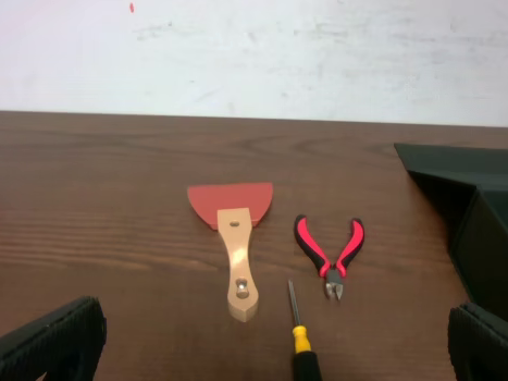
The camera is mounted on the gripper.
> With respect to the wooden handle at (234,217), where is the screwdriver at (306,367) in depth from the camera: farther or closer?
closer
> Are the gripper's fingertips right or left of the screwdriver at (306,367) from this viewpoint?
left
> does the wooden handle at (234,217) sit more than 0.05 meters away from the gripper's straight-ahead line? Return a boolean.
true
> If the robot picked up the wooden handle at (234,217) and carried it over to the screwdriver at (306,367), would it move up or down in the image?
down
